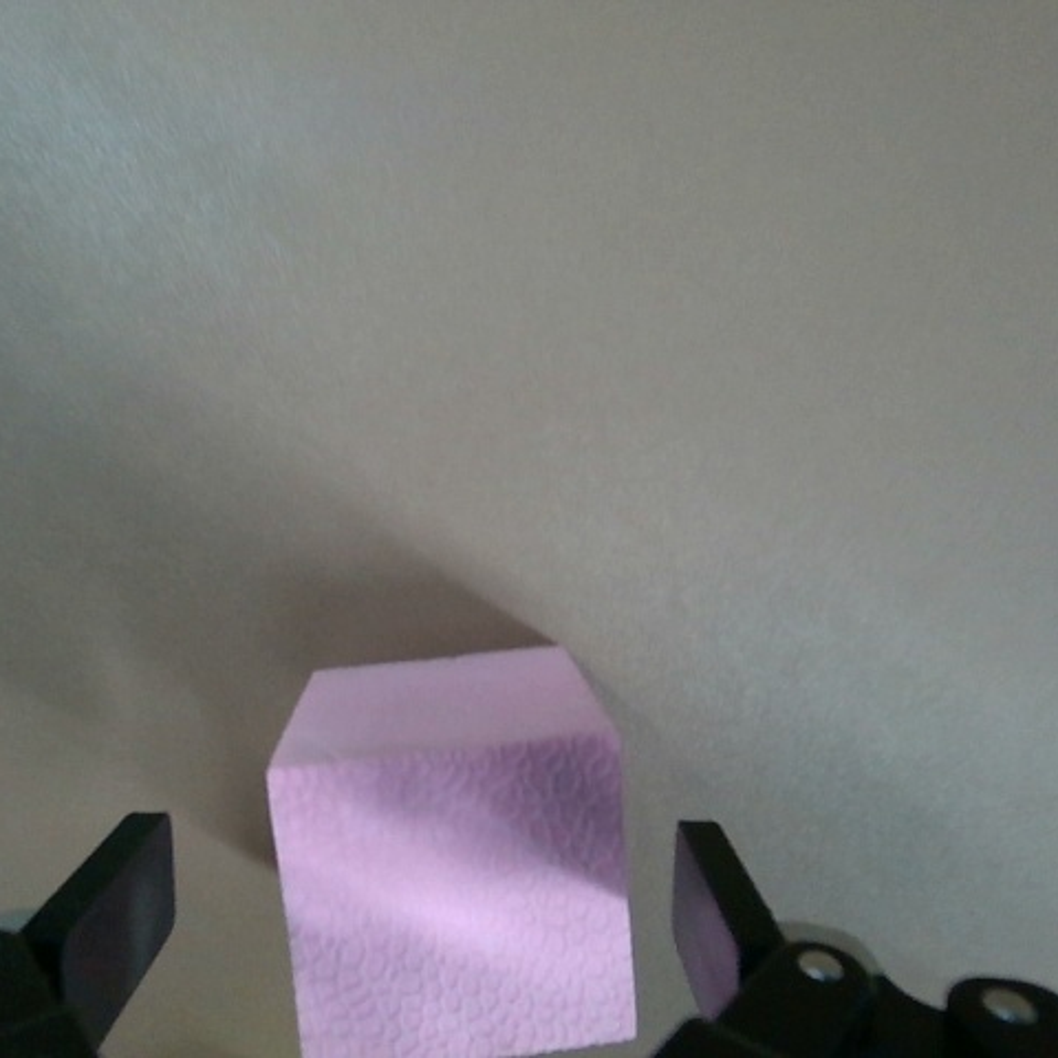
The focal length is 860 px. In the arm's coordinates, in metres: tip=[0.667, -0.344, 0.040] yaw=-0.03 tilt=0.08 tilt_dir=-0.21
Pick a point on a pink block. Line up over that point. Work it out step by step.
Pink block: at (450, 792)
Spot straight below the gripper: (424, 861)
Gap right in the picture ~ 0.004 m
Gap up in the picture ~ 0.021 m
Picture right, in the arm's axes = (cos(yaw), sin(yaw)) = (cos(-0.03), sin(-0.03)) = (1.000, -0.030)
Picture up, in the arm's axes = (-sin(yaw), cos(yaw)) = (0.030, 1.000)
Move = gap right * picture right + gap up * picture up = 0.004 * (1.000, -0.030) + 0.021 * (0.030, 1.000) = (0.005, 0.021) m
Goal = tip + move = (0.667, -0.344) + (0.005, 0.021) = (0.672, -0.323) m
Length of the move = sqrt(0.005**2 + 0.021**2) = 0.022 m
Lined up before moving (within 0.02 m)? 0.022 >= 0.02, so no
